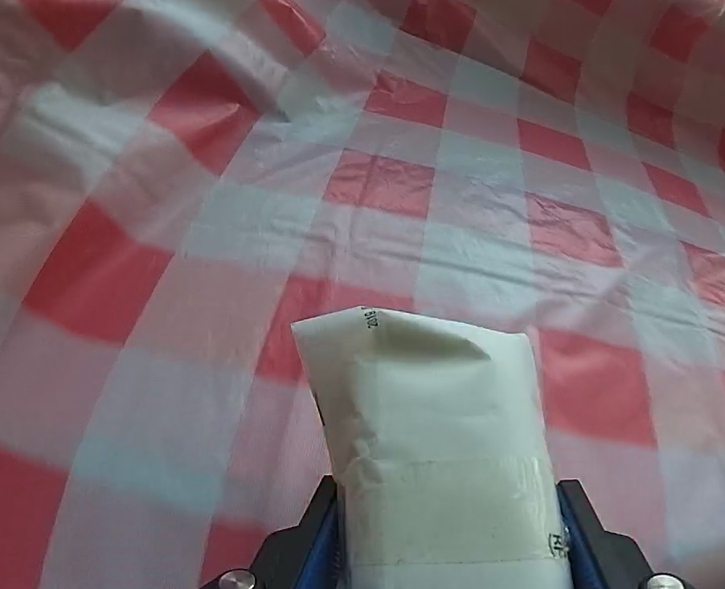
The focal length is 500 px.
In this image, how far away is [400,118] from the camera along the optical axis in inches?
12.88

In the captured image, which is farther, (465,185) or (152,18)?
(465,185)

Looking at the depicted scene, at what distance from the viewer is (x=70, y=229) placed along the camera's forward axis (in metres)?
0.188

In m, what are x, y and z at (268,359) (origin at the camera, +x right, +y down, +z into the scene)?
(-0.036, 0.024, 0.186)

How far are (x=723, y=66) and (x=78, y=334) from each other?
561mm

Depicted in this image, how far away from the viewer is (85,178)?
7.65 inches

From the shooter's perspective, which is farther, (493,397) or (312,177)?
(312,177)

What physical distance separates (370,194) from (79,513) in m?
0.203

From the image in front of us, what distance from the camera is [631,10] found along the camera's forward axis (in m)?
0.364

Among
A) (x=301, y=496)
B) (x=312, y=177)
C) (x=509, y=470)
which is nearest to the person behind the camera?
(x=509, y=470)

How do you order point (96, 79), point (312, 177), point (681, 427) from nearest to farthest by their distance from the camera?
point (681, 427) → point (96, 79) → point (312, 177)

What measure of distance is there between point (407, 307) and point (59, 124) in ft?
0.609

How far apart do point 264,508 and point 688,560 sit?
160mm

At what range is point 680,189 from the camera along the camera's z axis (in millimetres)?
341

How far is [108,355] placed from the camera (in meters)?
0.177

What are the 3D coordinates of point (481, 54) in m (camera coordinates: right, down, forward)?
(0.093, -0.210, 0.385)

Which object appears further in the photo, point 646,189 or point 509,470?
point 646,189

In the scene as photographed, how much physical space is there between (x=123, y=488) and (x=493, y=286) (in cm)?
17.8

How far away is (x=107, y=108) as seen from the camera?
0.688ft

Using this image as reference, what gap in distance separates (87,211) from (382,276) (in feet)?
0.453

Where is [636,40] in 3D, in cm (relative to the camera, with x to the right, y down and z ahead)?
(24.6, -25.6, 37.9)

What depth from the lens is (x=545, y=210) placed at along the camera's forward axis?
10.88 inches

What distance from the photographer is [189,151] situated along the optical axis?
0.793 ft
